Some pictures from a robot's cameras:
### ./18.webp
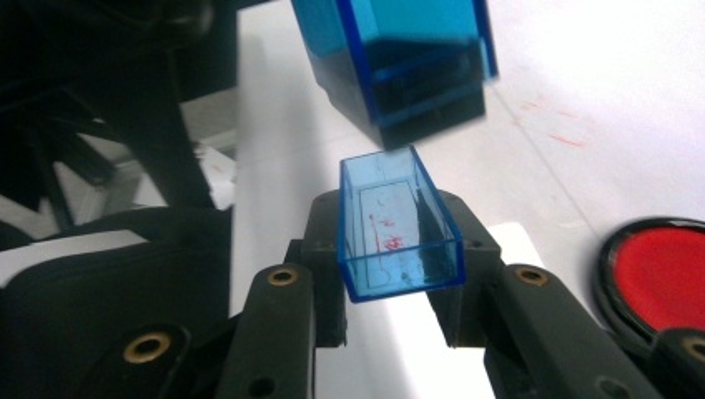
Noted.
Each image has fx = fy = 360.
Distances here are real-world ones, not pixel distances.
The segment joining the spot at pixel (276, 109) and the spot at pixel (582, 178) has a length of 224 millimeters.
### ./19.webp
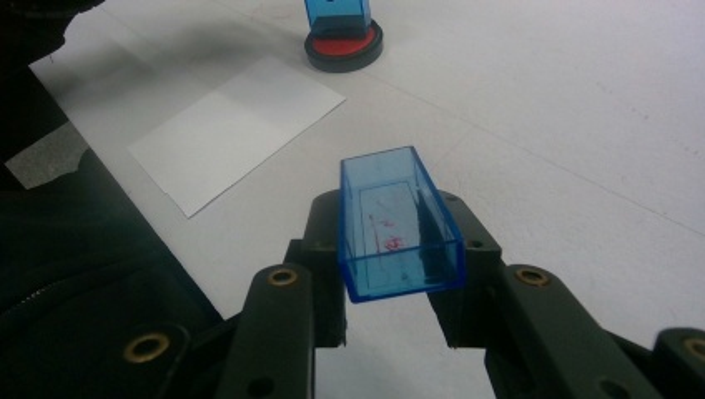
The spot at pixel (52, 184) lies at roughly 365 millimeters from the camera.
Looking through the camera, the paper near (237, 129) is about 282 millimeters away.
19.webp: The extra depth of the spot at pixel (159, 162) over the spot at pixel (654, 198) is 72 millimeters.
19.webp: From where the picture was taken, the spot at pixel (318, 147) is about 259 millimeters away.
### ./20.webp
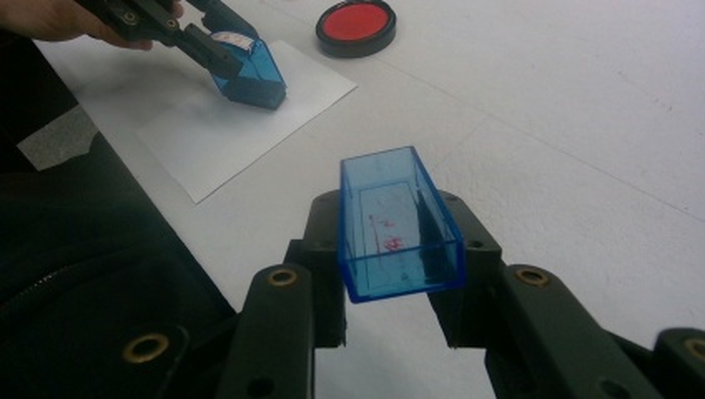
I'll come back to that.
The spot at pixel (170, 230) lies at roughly 242 millimeters from the camera.
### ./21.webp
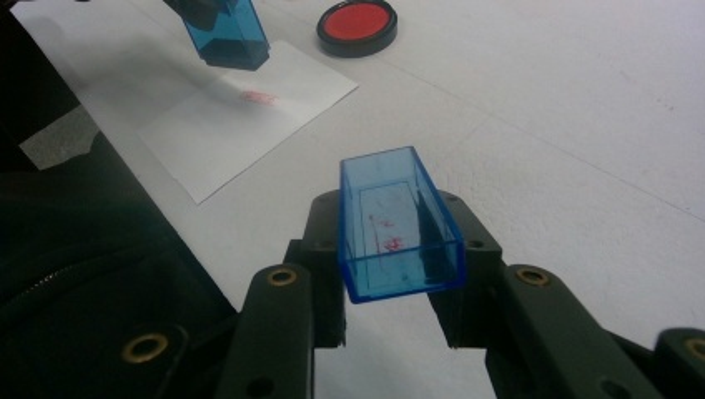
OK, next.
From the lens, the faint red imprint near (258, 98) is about 287 millimeters away.
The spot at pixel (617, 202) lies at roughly 195 millimeters from the camera.
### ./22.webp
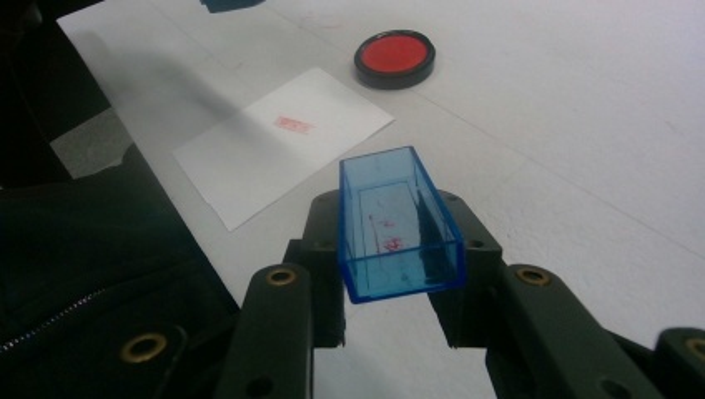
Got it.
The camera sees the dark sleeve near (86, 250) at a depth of 224 millimeters.
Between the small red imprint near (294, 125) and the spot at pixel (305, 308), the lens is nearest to the spot at pixel (305, 308).
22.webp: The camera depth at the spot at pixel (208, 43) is 383 millimeters.
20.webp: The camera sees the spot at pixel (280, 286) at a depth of 68 millimeters.
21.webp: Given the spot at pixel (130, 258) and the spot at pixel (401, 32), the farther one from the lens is the spot at pixel (401, 32).
